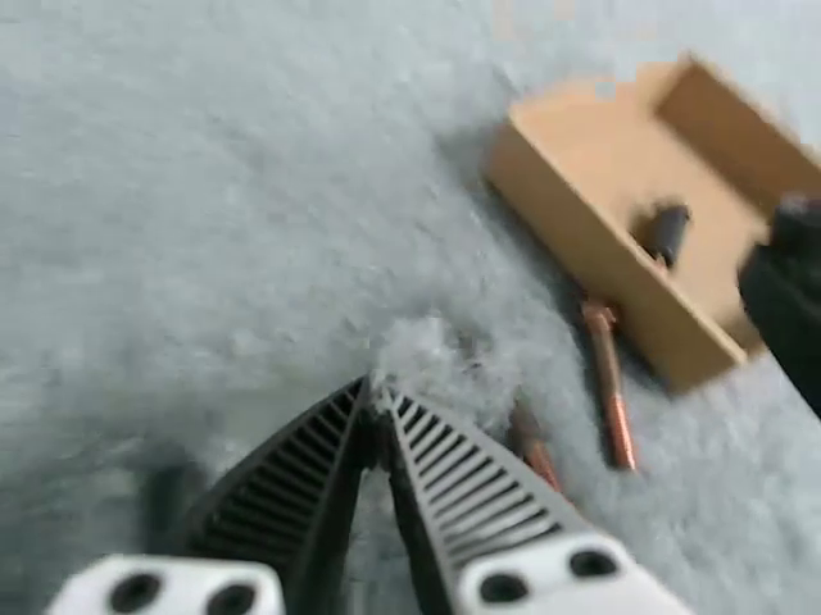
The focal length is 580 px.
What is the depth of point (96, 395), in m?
0.204
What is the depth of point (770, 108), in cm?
40.6
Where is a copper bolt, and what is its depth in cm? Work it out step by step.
Location: (599, 319)
Opposite edges: (596, 302), (633, 471)
Apparent size = sqrt((633 - 596)^2 + (471 - 302)^2) = 173 px
Real size: about 7.4 cm
Depth = focal length * real size / apparent size = 580 * 7.4 / 173 = 24.8 cm
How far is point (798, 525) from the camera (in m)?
0.232
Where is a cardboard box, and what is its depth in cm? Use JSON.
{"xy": [583, 160], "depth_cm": 32.6}
